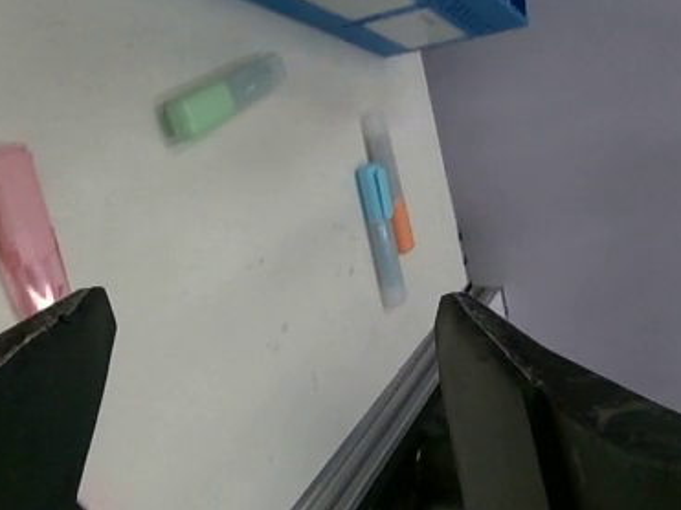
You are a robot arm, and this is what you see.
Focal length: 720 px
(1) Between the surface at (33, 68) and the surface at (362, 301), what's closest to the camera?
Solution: surface at (33, 68)
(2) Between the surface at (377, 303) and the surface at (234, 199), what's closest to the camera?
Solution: surface at (234, 199)
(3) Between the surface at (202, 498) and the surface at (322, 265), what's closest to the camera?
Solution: surface at (202, 498)
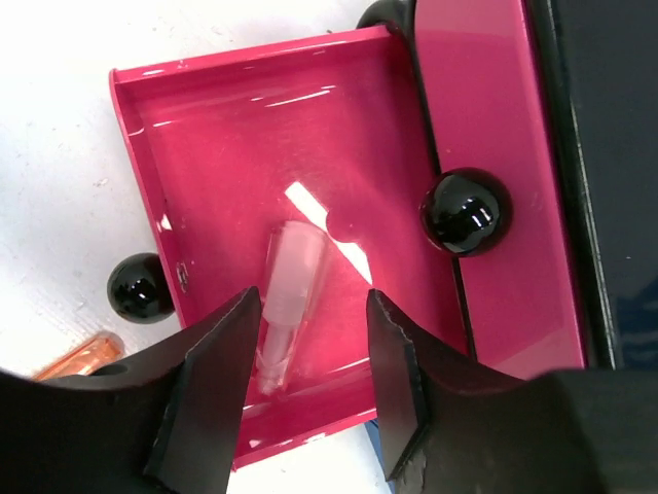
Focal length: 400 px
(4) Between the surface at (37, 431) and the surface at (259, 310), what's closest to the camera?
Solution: surface at (37, 431)
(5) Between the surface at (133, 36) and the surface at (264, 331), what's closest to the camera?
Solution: surface at (264, 331)
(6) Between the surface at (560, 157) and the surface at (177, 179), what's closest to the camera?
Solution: surface at (560, 157)
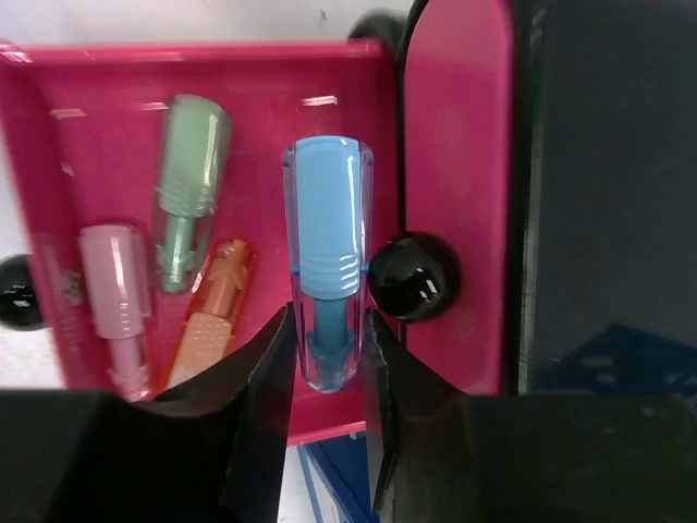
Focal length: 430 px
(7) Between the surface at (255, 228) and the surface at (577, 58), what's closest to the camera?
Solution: surface at (577, 58)
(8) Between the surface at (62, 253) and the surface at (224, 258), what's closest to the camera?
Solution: surface at (62, 253)
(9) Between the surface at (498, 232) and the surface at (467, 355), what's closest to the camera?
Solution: surface at (498, 232)
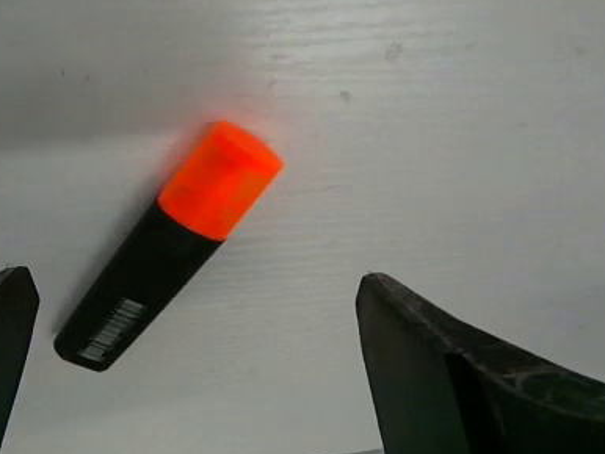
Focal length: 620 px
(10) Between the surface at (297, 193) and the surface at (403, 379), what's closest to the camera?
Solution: surface at (403, 379)
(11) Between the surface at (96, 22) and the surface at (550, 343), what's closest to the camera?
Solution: surface at (96, 22)
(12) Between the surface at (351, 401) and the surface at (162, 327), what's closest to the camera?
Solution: surface at (162, 327)
